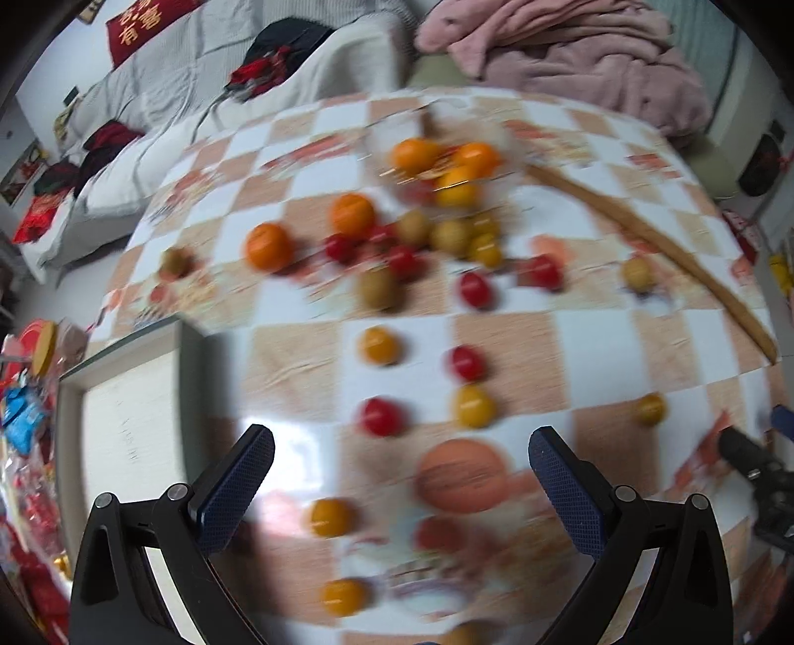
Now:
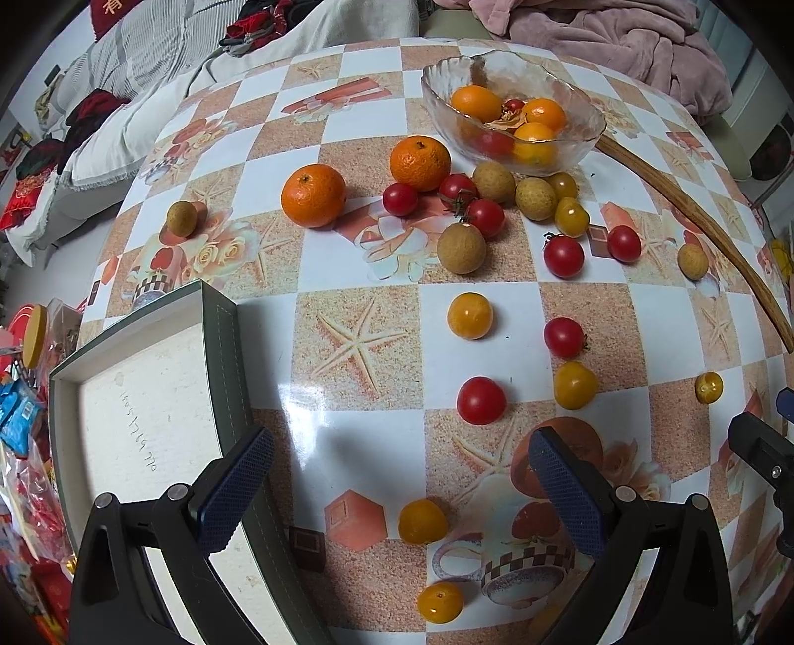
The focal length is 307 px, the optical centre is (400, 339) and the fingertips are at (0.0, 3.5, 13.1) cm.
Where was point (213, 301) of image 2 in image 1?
[187, 332]
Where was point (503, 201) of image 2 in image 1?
[426, 243]
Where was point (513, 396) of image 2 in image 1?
[413, 416]
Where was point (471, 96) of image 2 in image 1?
[410, 149]
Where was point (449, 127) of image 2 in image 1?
[386, 180]
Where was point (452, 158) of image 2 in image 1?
[385, 208]
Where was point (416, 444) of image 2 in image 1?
[329, 452]
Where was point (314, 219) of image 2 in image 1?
[269, 266]
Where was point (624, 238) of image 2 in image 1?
[539, 268]
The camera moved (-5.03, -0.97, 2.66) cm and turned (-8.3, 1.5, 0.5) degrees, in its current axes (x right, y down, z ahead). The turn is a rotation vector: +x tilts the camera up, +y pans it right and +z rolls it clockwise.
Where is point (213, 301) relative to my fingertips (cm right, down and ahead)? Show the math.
In image 1: (187, 332)
Lens distortion: too large to triangulate
Estimated depth ≈ 13.6 cm
Right of the camera ≈ -9.6 cm
Down from the camera ≈ -1.9 cm
Offset = (right, down, depth) - fingertips = (-9.6, -1.9, 13.6) - (0.0, 3.5, 13.1) = (-9.6, -5.4, 0.5) cm
Between the fingers? no
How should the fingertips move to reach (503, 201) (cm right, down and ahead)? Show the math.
In image 1: (426, 243)
Lens distortion: too large to triangulate
Estimated depth ≈ 16.1 cm
Right of the camera ≈ 6.1 cm
Down from the camera ≈ -8.2 cm
Offset = (right, down, depth) - fingertips = (6.1, -8.2, 16.1) - (0.0, 3.5, 13.1) = (6.1, -11.7, 3.0) cm
Between the fingers? no
